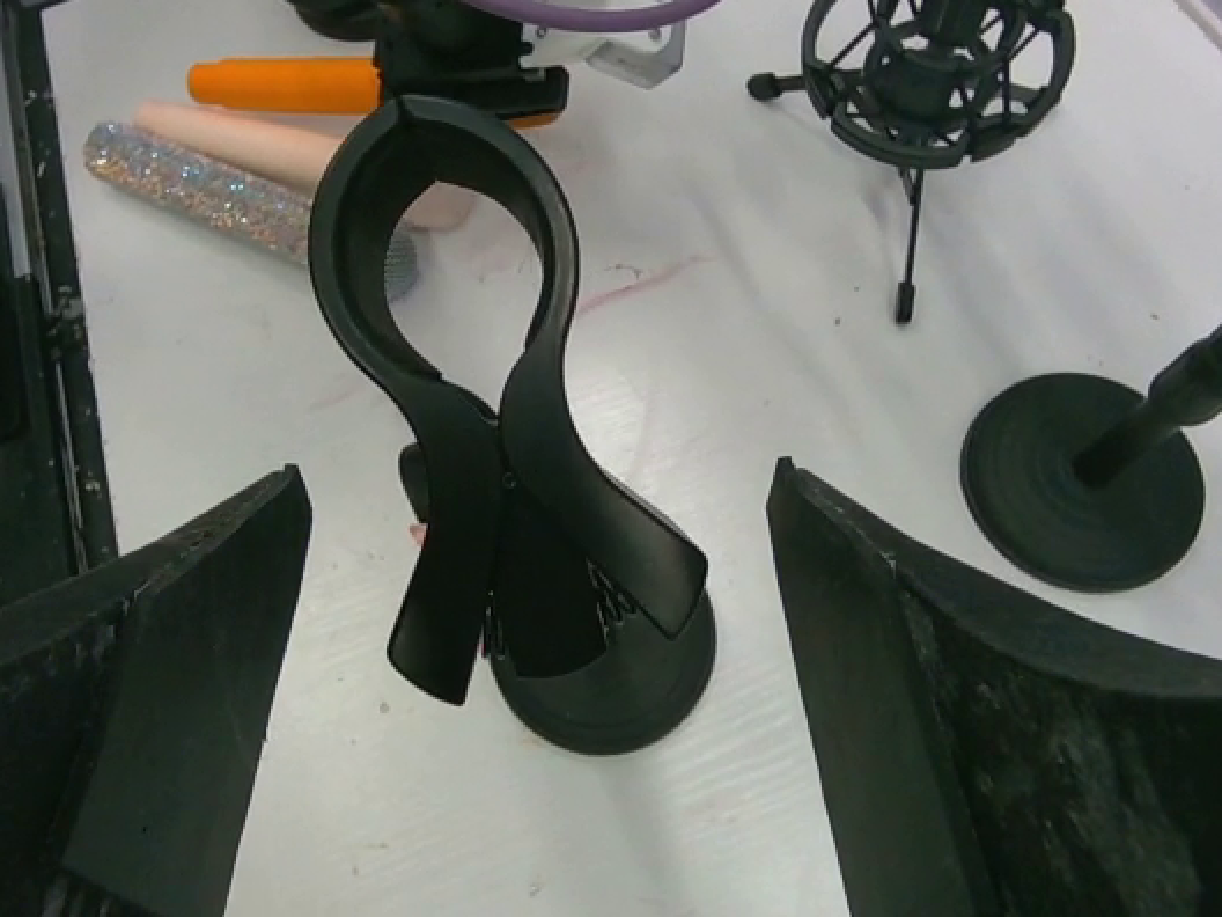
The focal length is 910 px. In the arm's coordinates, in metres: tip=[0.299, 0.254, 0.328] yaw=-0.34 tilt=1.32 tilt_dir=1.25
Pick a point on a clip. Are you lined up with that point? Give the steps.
Clip: pixel (547, 556)
Where the gripper would land if lowered straight down: (538, 490)
Gap right in the image ≈ 0.001 m
Gap up in the image ≈ -0.010 m
Image right, in the arm's axes = (cos(yaw), sin(yaw)) = (cos(-0.34), sin(-0.34)) = (0.943, -0.333)
Image up, in the arm's axes = (-sin(yaw), cos(yaw)) = (0.333, 0.943)
Move = gap right × image right + gap up × image up = 0.001 × (0.943, -0.333) + (-0.010) × (0.333, 0.943) = (-0.002, -0.010) m
Target = tip + move = (0.299, 0.254) + (-0.002, -0.010) = (0.297, 0.244) m
Length of the move = √((-0.002)² + (-0.010)²) = 0.010 m
Lined up (within 0.02 m)? 0.010 < 0.02, so yes
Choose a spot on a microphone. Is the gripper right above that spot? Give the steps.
Microphone: pixel (926, 89)
Where the gripper would land if lowered straight down: (538, 490)
Gap right in the image ≈ 0.129 m
Gap up in the image ≈ 0.194 m
Image right, in the arm's axes = (cos(yaw), sin(yaw)) = (cos(-0.34), sin(-0.34)) = (0.943, -0.333)
Image up, in the arm's axes = (-sin(yaw), cos(yaw)) = (0.333, 0.943)
Move = gap right × image right + gap up × image up = 0.129 × (0.943, -0.333) + 0.194 × (0.333, 0.943) = (0.186, 0.140) m
Target = tip + move = (0.299, 0.254) + (0.186, 0.140) = (0.485, 0.394) m
Length of the move = √(0.186² + 0.140²) = 0.233 m
Lined up (within 0.02 m)? 0.233 ≥ 0.02, so no
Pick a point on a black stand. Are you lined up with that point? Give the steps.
Black stand: pixel (1081, 475)
Where the gripper would land if lowered straight down: (538, 490)
Gap right in the image ≈ 0.226 m
Gap up in the image ≈ 0.093 m
Image right, in the arm's axes = (cos(yaw), sin(yaw)) = (cos(-0.34), sin(-0.34)) = (0.943, -0.333)
Image up, in the arm's axes = (-sin(yaw), cos(yaw)) = (0.333, 0.943)
Move = gap right × image right + gap up × image up = 0.226 × (0.943, -0.333) + 0.093 × (0.333, 0.943) = (0.244, 0.012) m
Target = tip + move = (0.299, 0.254) + (0.244, 0.012) = (0.543, 0.266) m
Length of the move = √(0.244² + 0.012²) = 0.244 m
Lined up (within 0.02 m)? 0.244 ≥ 0.02, so no
